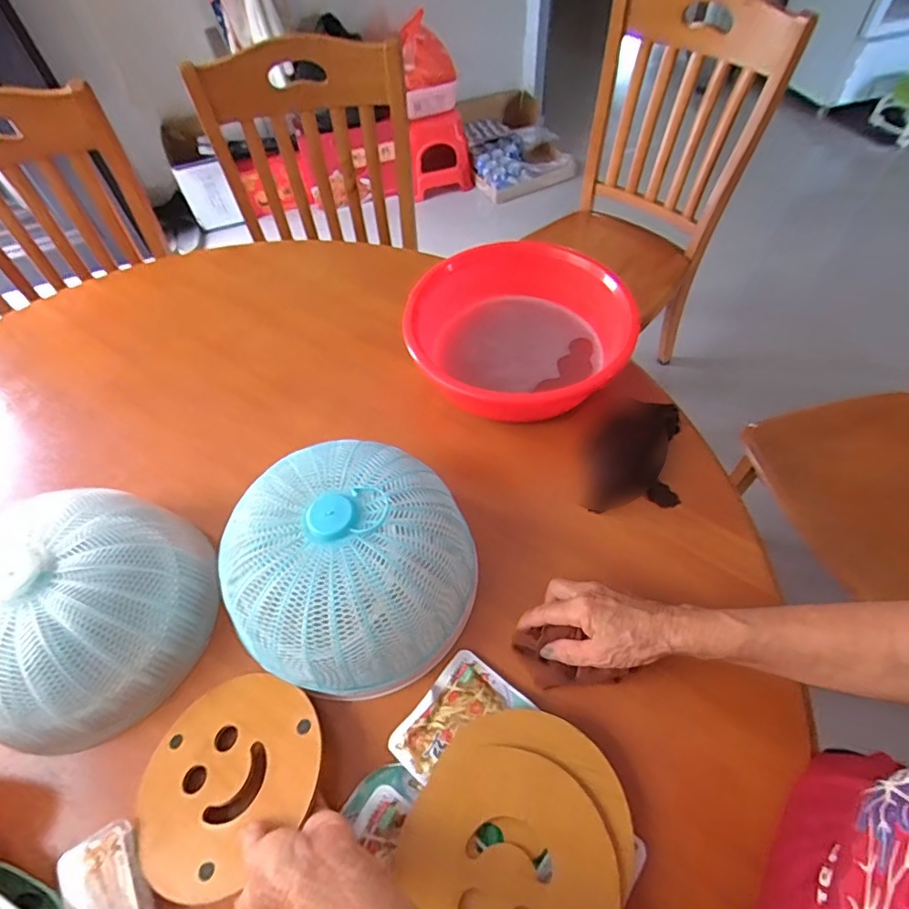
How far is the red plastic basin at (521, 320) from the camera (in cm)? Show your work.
Endpoints: (402, 327), (641, 327)
Actual span: about 29.8 cm
Apparent span = 641 - 402 = 239 px
Focal length: about 530 px
Depth = focal length * actual span / apparent span = 530 * 29.8 / 239 = 66.1 cm
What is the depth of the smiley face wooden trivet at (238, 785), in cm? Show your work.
Endpoints: (310, 700), (144, 878)
Actual span: about 20.5 cm
Apparent span = sqrt((310 - 144)^2 + (878 - 700)^2) = 243 px
Depth = focal length * actual span / apparent span = 530 * 20.5 / 243 = 44.7 cm
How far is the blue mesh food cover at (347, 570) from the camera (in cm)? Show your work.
Endpoints: (347, 439), (347, 701)
Actual span: about 24.4 cm
Apparent span = 701 - 439 = 262 px
Depth = focal length * actual span / apparent span = 530 * 24.4 / 262 = 49.4 cm
